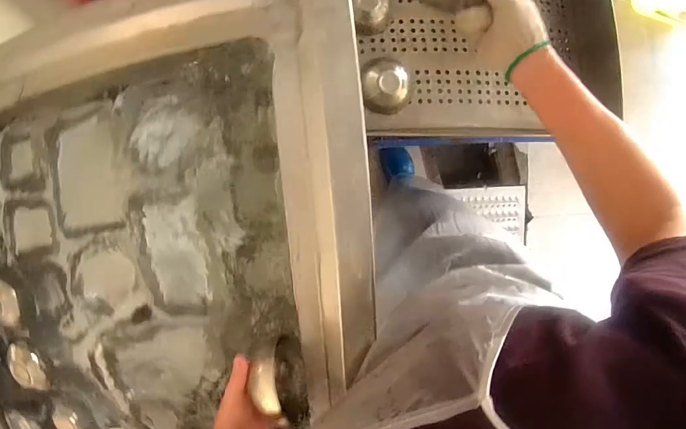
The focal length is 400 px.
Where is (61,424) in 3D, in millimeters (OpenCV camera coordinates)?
(-470, 351, 486)

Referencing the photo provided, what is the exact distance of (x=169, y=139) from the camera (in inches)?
15.57

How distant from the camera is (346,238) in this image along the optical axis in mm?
387

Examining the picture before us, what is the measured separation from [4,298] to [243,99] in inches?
18.46

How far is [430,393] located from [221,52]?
0.348 m

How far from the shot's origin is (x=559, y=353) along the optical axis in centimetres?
18.6

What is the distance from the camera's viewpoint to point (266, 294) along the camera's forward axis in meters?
0.432

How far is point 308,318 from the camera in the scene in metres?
0.416

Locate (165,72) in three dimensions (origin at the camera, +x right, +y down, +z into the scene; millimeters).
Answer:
(-181, -151, 371)

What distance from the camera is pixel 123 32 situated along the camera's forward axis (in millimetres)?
345

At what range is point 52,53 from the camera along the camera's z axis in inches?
13.68

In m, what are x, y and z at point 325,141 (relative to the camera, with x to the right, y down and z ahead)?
(-0.016, -0.068, 0.372)

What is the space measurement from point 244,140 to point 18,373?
21.00 inches

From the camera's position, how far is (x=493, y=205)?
4.104 feet

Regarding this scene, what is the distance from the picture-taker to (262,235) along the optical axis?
0.433m

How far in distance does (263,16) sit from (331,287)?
277mm
